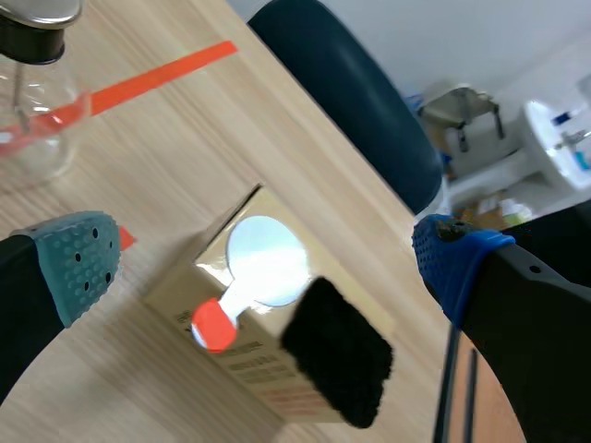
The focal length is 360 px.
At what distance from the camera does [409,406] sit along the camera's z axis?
43.4cm

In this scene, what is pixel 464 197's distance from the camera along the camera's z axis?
2.079 metres

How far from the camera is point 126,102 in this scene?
1.197ft

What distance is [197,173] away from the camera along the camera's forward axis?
0.381 metres

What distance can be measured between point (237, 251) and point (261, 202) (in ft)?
0.164

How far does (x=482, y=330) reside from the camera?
8.6cm

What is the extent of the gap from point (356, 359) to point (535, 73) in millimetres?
2545

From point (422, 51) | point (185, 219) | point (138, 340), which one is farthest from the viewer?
point (422, 51)

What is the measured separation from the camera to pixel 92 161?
12.55 inches

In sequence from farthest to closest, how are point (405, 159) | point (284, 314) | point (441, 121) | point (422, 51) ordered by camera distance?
1. point (441, 121)
2. point (422, 51)
3. point (405, 159)
4. point (284, 314)

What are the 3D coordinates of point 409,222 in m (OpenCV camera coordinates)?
(0.182, 0.006, 0.606)

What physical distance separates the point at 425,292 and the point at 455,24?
1.577 meters

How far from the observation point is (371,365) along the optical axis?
0.884ft

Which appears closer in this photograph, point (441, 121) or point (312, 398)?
point (312, 398)

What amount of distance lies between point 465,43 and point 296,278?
197.4cm

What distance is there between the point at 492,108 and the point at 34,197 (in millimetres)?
2357

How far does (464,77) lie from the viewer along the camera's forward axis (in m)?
2.089

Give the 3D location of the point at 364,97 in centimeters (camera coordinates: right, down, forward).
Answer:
(10.6, -20.4, 60.2)

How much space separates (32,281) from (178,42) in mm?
442

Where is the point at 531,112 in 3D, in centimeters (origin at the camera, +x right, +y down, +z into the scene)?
(126.7, -59.2, 196.0)

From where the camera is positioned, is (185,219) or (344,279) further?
(185,219)

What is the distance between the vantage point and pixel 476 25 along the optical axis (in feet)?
5.539

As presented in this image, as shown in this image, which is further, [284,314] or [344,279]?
[344,279]
